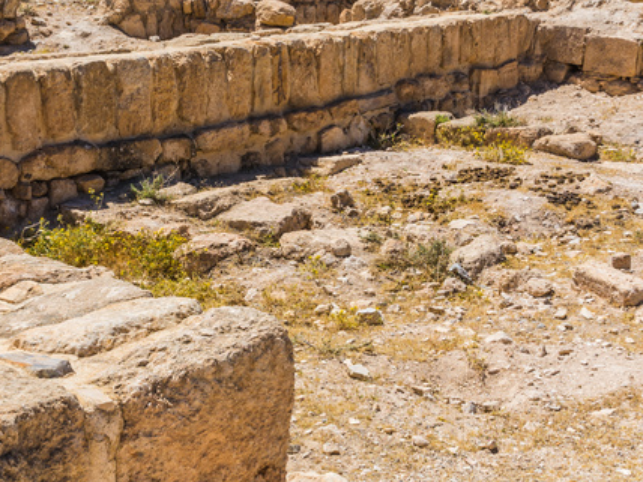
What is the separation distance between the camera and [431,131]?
921 centimetres

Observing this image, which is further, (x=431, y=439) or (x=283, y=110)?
(x=283, y=110)

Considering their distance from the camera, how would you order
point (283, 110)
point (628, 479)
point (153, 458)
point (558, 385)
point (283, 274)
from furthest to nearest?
point (283, 110), point (283, 274), point (558, 385), point (628, 479), point (153, 458)

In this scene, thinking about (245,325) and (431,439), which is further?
(431,439)

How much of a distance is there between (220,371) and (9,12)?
12.7 m

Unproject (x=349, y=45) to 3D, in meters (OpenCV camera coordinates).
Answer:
(0.25, -1.86, 8.68)

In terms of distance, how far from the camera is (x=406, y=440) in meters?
3.97

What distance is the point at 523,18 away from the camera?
10973mm

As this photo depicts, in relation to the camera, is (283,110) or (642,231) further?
(283,110)

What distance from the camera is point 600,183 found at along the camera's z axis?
25.4 ft

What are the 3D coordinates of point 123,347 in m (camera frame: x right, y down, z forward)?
(-0.61, 0.33, 2.73)

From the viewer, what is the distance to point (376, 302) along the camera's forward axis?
550 centimetres

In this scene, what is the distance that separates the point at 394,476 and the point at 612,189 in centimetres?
466

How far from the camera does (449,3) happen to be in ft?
39.8

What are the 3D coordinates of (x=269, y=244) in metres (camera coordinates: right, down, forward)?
(-0.37, 0.02, 6.22)

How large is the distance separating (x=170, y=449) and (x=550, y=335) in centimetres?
301

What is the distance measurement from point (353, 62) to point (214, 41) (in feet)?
4.98

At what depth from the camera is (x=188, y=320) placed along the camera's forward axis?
115 inches

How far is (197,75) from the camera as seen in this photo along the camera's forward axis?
7.36 metres

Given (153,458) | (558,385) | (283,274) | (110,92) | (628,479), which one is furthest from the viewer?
(110,92)

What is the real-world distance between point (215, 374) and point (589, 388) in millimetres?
2456

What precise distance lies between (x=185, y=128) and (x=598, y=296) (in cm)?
357

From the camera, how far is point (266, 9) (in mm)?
12537
